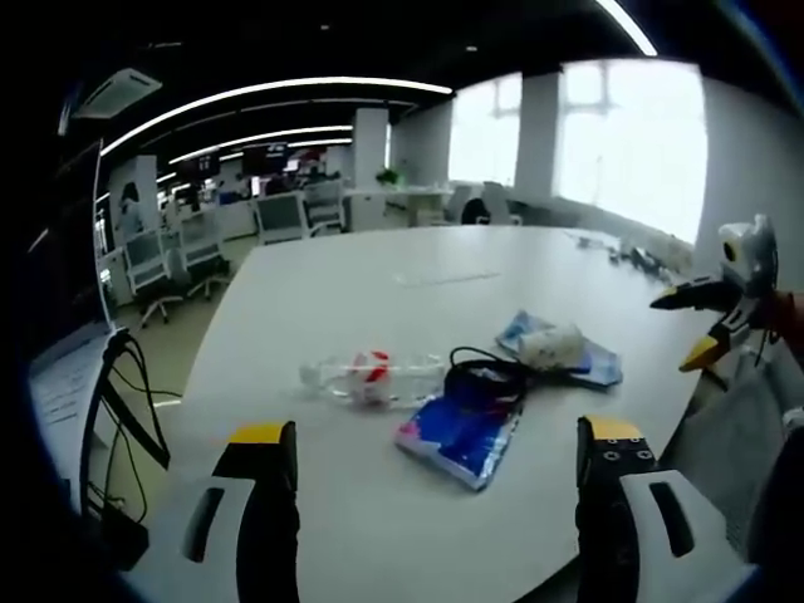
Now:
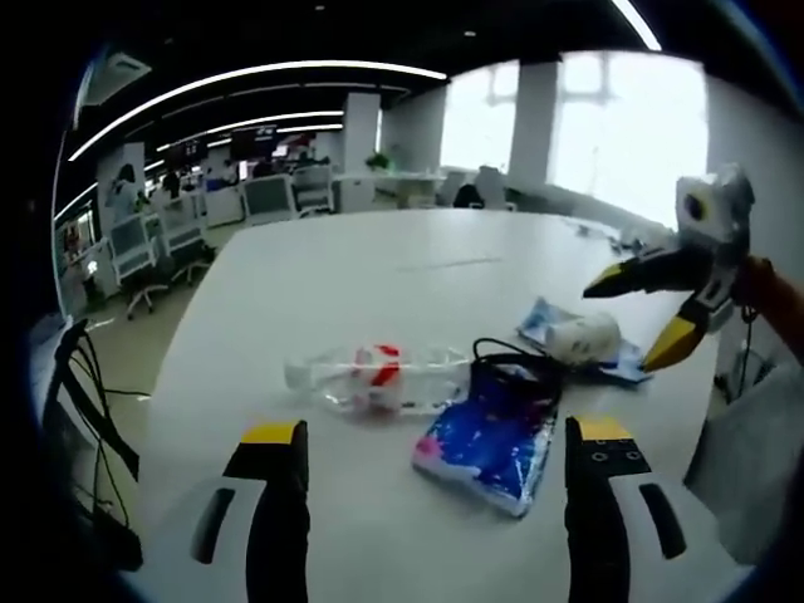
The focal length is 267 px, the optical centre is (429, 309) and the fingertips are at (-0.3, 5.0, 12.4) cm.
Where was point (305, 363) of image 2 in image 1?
[316, 366]
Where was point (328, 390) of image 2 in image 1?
[333, 386]
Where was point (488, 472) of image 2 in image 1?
[457, 454]
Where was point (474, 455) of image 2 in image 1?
[444, 438]
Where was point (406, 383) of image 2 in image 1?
[392, 382]
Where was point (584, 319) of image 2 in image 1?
[554, 329]
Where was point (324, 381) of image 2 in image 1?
[330, 380]
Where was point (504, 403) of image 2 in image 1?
[473, 399]
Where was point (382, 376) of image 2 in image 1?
[374, 375]
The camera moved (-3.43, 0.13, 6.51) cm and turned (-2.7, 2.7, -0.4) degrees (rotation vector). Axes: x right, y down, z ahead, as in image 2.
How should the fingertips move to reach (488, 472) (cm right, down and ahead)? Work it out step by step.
In image 1: (457, 454)
Lens distortion: too large to triangulate
Depth by eye ≈ 17.1 cm
Right of the camera ≈ 4.4 cm
Down from the camera ≈ 12.3 cm
Offset = (right, down, depth) - fingertips = (4.4, 12.3, 17.1) - (-0.3, 5.0, 12.4) = (4.7, 7.3, 4.7) cm
Is that point where the fingertips would close? no
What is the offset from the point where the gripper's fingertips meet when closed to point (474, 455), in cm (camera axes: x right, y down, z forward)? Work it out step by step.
In image 1: (444, 438)
Lens distortion: too large to triangulate
Depth by eye ≈ 19.3 cm
Right of the camera ≈ 3.7 cm
Down from the camera ≈ 11.9 cm
Offset = (right, down, depth) - fingertips = (3.7, 11.9, 19.3) - (-0.3, 5.0, 12.4) = (4.0, 6.9, 6.9) cm
Is that point where the fingertips would close? no
